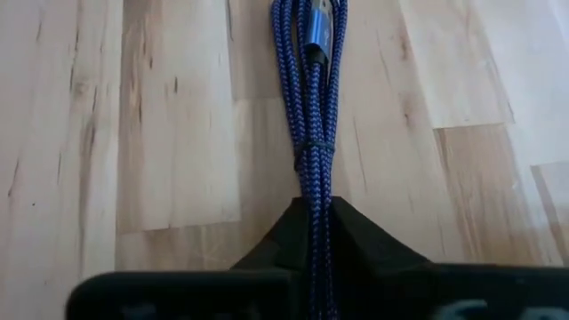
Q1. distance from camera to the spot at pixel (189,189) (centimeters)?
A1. 10.2 cm

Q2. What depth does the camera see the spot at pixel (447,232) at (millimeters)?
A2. 112 mm

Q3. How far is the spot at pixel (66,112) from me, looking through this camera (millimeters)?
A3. 102 mm

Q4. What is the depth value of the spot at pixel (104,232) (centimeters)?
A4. 9.5 cm

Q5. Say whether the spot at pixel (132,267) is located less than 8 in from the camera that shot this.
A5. yep

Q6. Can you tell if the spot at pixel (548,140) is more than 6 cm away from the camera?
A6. yep

